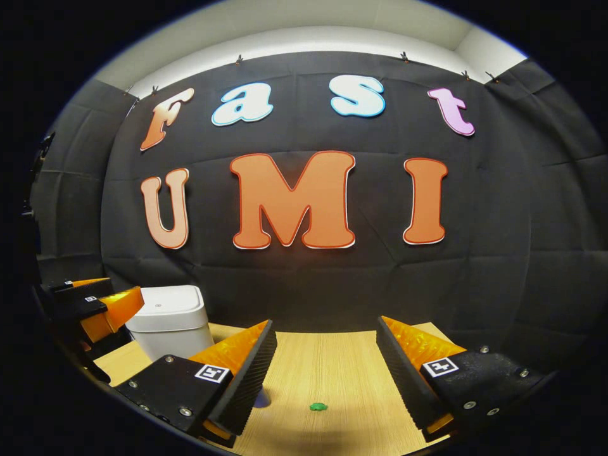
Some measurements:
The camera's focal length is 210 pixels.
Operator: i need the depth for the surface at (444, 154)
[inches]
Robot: 26.0 inches
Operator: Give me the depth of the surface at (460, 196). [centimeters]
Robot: 67.6 centimeters
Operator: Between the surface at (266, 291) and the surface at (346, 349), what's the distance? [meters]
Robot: 0.386 meters
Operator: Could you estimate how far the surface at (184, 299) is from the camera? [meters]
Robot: 0.445 meters
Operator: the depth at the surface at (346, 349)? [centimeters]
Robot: 61.3 centimeters
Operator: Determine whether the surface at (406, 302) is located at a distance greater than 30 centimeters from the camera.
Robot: yes
